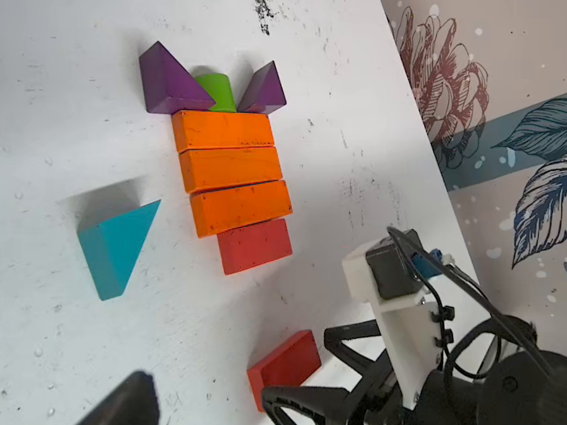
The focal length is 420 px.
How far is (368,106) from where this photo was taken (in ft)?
1.775

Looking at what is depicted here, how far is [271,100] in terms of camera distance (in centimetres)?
37.9

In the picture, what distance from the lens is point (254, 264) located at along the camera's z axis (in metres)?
0.350

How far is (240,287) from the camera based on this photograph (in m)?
0.355

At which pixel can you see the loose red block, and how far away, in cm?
(283, 362), 35.2 cm

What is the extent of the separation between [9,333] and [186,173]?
0.135 metres

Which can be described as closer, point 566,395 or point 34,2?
point 566,395

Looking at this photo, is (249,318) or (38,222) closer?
(38,222)

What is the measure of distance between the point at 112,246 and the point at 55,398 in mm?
77

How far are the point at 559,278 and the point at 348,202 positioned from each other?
39.3 centimetres

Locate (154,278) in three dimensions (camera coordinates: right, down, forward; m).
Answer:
(-0.083, 0.038, 0.309)

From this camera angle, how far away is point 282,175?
0.390 m

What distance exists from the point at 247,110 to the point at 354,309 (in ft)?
0.698

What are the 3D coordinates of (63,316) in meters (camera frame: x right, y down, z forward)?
(-0.119, 0.051, 0.269)

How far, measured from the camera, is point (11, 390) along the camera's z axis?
250 mm

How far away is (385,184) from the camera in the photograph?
528 mm

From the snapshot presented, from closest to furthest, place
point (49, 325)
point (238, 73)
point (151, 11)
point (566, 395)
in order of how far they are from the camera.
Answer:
1. point (566, 395)
2. point (49, 325)
3. point (151, 11)
4. point (238, 73)

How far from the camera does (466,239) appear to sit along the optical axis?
712 mm
